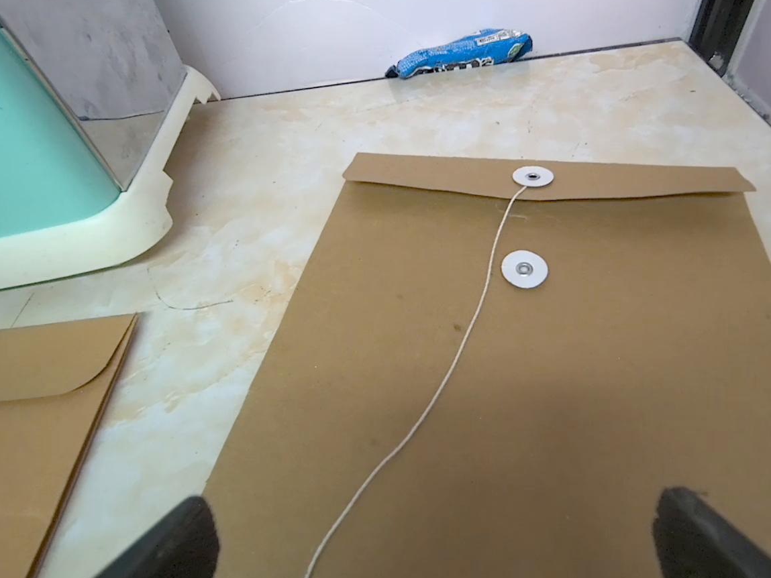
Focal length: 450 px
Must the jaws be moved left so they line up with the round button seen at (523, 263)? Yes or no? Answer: no
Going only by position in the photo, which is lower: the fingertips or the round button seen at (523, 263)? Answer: the fingertips
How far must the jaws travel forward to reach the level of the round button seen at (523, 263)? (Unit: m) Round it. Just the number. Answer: 0.16
